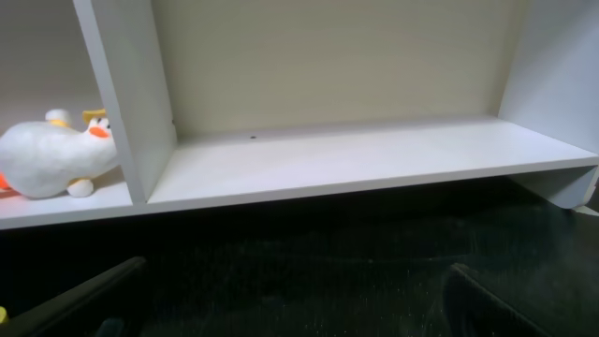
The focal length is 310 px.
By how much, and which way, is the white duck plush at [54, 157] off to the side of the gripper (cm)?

left by 23.1 centimetres

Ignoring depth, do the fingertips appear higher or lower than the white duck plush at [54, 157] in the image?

lower

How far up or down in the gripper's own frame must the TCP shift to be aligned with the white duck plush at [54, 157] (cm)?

down by 5.0 centimetres

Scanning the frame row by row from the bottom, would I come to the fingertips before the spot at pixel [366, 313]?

no

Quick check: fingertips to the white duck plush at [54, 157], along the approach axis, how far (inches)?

approximately 7.0 inches

